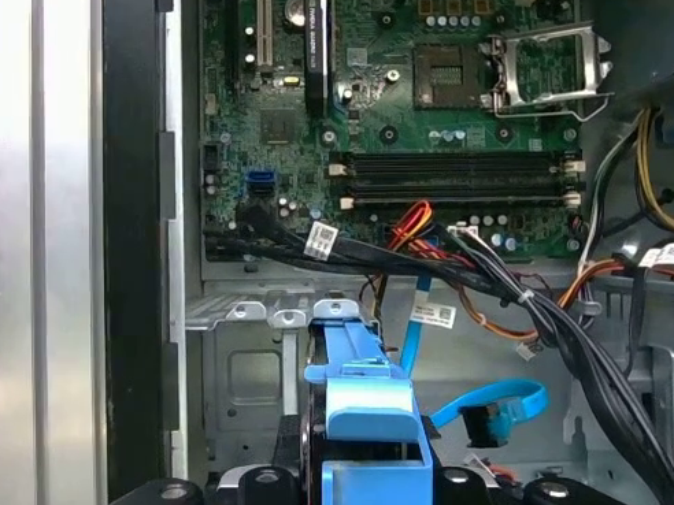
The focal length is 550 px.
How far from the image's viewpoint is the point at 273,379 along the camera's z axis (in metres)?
0.36

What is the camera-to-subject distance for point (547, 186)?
346 millimetres

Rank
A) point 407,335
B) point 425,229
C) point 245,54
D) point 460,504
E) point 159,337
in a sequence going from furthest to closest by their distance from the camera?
1. point 245,54
2. point 407,335
3. point 425,229
4. point 159,337
5. point 460,504

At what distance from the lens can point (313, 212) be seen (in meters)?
0.34

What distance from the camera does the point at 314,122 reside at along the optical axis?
1.139 feet

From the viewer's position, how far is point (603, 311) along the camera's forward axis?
1.069ft

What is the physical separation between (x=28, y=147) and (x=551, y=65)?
1.156ft

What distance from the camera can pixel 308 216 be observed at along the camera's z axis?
13.64 inches

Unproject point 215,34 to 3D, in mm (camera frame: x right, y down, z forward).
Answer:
(-78, -141, 343)

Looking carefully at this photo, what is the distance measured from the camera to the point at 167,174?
193mm

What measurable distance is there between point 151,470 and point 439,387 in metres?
0.23

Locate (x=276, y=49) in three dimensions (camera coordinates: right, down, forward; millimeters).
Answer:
(-39, -130, 342)

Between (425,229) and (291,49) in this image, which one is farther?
(291,49)

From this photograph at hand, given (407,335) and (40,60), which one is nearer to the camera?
(407,335)

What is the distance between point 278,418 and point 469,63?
0.26 meters

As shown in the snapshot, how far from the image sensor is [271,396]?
361 millimetres

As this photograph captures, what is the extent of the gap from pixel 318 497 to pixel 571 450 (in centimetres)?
32.3

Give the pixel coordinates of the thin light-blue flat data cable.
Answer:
(515, 390)
